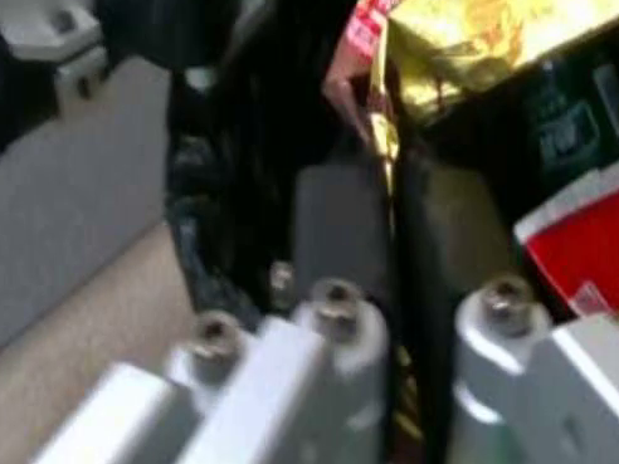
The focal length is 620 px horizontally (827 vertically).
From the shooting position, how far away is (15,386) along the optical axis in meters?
0.659

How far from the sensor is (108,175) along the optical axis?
25.16 inches

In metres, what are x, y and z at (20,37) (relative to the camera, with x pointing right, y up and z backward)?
(-0.076, 0.039, -0.162)

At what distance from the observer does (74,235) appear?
65.3 cm

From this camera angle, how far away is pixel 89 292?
681 mm

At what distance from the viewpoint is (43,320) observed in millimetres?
677

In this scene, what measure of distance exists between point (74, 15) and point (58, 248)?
524mm

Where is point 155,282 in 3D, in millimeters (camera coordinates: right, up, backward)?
(-163, -39, -666)

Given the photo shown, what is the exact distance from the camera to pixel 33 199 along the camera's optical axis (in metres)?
0.613

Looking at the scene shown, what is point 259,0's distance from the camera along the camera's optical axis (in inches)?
8.01

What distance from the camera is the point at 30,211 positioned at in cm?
61.8

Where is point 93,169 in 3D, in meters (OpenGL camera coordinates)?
(-0.218, 0.049, -0.628)

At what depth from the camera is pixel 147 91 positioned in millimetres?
619
